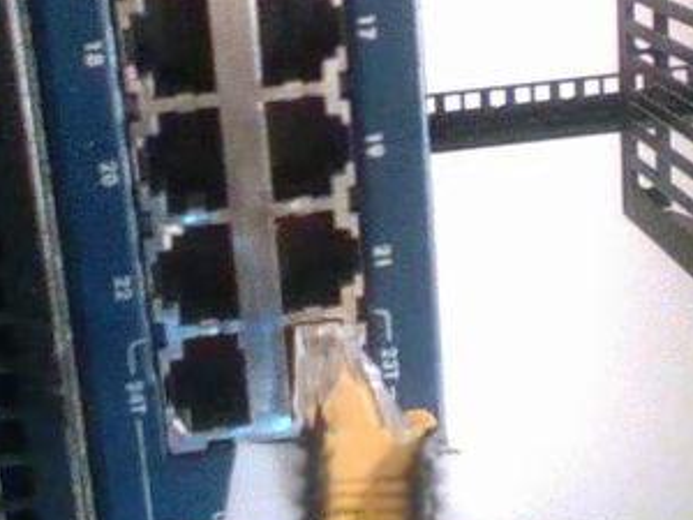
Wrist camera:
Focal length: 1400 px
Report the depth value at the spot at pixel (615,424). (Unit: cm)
About 289.1 centimeters.

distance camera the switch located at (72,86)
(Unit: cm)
Around 15.8 centimeters.

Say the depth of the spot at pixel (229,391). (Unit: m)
0.174 meters, roughly.

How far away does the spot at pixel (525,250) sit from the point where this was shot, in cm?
It's about 275.9 centimeters away.

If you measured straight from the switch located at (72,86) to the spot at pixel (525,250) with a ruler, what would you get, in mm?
Approximately 2628 millimeters.

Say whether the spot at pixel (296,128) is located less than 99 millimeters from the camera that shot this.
no

